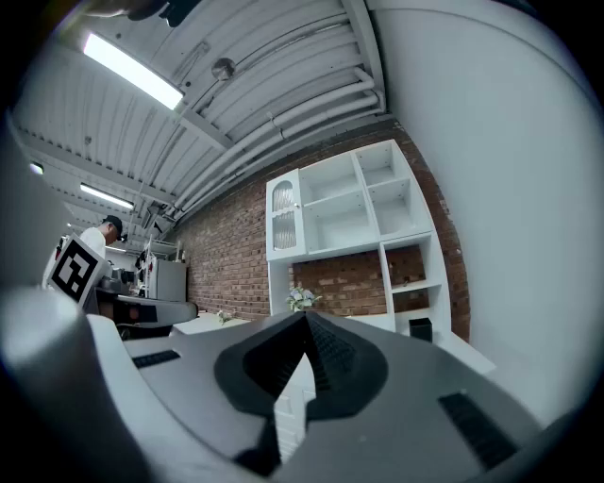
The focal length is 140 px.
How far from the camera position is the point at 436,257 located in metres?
0.545

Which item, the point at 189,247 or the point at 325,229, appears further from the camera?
the point at 189,247

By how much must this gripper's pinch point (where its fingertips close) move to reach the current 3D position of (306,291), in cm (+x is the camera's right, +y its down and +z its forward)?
(1.5, 24.1, 73.4)

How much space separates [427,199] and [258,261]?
1.523 meters

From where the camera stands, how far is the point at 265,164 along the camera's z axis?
1.635 metres

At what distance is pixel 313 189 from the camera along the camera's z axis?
1144 mm

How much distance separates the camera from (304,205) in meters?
0.901

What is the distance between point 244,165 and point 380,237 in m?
1.733

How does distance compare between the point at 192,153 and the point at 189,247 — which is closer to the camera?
the point at 192,153

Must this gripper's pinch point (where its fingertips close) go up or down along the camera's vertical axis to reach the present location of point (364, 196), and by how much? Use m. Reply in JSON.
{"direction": "up", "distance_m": 0.316}

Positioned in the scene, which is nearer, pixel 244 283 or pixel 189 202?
pixel 244 283

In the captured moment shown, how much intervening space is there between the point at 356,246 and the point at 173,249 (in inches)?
138.75

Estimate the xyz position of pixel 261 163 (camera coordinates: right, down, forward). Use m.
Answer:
(-0.537, -0.987, 1.609)

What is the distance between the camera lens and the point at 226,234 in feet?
5.566

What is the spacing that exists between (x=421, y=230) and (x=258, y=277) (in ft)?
4.333

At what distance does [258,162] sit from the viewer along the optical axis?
1.517m

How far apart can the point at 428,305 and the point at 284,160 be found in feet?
6.124

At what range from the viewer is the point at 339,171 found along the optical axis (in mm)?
989

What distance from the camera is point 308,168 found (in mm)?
953

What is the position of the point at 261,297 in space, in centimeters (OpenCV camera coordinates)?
(-40.2, 51.5, 125.6)

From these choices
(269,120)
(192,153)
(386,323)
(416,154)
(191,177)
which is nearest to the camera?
(386,323)

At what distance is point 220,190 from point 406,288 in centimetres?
248.0

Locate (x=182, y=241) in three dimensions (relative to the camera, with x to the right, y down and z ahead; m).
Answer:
(-2.500, -0.014, 2.397)

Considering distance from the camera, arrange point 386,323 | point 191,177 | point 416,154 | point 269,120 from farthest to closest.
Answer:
point 191,177 → point 269,120 → point 416,154 → point 386,323

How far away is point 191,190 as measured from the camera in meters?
1.731

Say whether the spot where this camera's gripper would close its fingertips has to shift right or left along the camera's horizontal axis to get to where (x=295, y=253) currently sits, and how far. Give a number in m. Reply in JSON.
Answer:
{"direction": "left", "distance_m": 0.046}

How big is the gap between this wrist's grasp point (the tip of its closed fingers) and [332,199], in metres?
0.818
